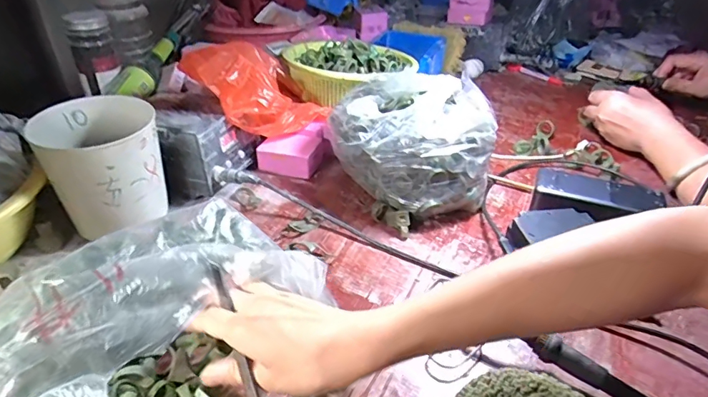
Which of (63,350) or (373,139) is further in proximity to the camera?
(373,139)

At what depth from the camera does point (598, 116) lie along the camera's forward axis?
0.664m

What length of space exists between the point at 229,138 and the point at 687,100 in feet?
2.344

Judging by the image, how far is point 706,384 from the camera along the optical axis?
0.366 m

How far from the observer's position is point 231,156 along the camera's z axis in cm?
57.3

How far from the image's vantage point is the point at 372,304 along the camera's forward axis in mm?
432

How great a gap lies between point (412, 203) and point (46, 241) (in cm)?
38.1

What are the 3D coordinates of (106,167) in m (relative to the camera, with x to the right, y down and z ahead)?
(-0.232, -0.029, 0.440)

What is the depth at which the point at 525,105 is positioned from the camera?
0.815m

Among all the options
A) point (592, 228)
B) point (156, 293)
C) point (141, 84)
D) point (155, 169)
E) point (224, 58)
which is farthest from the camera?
point (141, 84)

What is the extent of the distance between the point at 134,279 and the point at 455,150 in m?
0.338

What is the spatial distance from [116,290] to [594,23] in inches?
50.23

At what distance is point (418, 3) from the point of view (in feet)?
3.809

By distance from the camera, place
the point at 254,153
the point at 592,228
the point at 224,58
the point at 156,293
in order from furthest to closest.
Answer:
the point at 254,153, the point at 224,58, the point at 156,293, the point at 592,228

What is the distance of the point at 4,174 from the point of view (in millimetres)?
436

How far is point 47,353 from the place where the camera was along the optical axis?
0.975 ft

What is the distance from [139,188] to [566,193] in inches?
17.63

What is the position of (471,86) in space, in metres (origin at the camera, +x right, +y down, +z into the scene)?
(0.150, -0.144, 0.599)

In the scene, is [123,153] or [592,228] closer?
[592,228]

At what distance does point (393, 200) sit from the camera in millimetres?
522

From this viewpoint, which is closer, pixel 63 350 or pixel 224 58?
pixel 63 350

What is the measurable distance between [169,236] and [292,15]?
54.4 cm

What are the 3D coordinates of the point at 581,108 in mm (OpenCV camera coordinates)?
(376, -149, 778)
